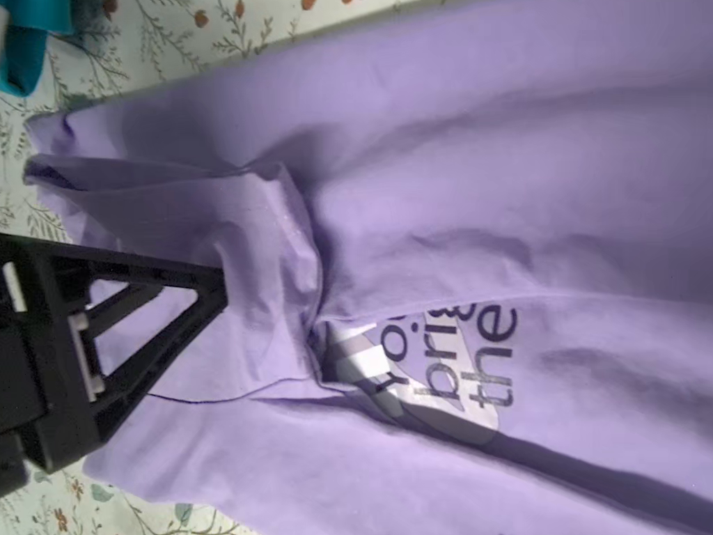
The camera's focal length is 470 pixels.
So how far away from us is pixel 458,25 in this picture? approximately 6.2 inches
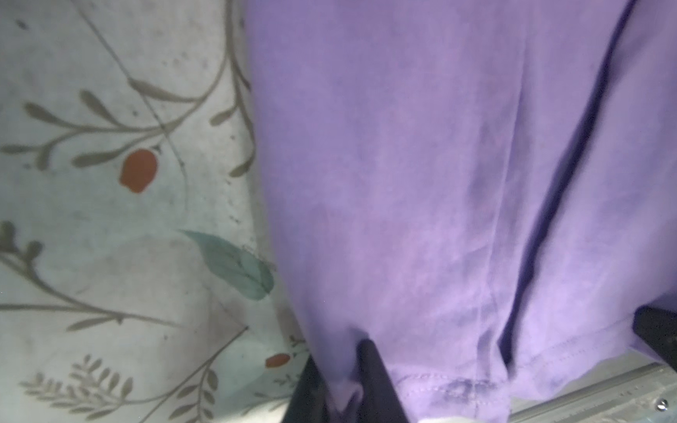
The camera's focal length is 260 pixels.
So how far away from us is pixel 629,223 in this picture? approximately 4.3 inches
